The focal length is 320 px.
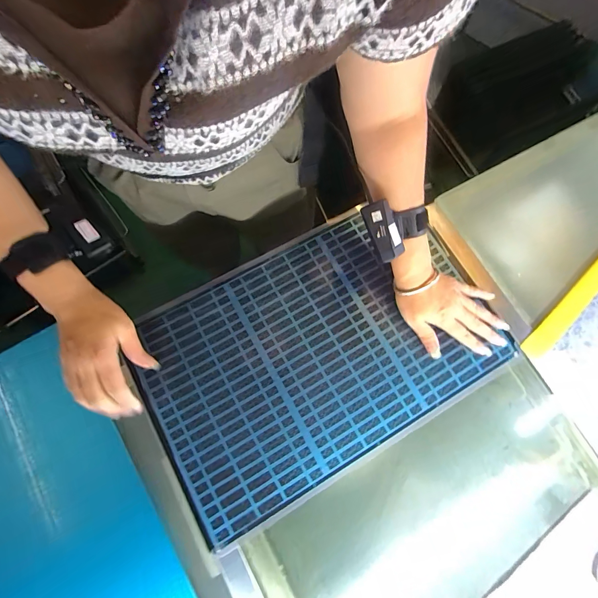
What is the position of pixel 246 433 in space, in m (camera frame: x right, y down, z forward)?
(-0.070, 0.180, 0.424)

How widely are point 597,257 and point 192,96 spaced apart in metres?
0.63

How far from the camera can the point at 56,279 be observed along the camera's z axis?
0.35 m

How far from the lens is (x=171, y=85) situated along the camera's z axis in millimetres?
197

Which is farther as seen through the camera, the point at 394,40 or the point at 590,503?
the point at 590,503

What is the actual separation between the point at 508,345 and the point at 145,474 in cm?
53.2

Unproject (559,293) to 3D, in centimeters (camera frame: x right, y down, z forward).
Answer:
(41.0, -0.8, 49.9)

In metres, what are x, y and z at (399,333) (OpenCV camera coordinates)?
(0.148, 0.051, 0.468)

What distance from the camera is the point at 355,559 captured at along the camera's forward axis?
393 millimetres

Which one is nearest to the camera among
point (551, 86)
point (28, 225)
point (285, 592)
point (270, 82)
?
point (270, 82)

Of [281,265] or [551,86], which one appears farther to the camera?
[551,86]

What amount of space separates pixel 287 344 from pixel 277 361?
0.03 m

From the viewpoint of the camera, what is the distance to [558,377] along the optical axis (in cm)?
45.9

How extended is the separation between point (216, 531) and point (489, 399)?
1.350ft

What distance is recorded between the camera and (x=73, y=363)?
35.7 cm

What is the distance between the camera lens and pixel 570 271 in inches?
20.06

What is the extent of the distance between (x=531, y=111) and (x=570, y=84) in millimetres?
135

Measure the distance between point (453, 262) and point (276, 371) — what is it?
0.33 metres

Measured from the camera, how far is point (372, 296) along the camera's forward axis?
0.48 metres

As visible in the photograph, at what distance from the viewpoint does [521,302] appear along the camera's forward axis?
1.594 ft

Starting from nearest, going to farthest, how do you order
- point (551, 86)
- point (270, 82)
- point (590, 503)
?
point (270, 82)
point (590, 503)
point (551, 86)

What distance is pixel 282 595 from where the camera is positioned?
1.260 ft

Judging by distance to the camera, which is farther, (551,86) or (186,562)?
(551,86)
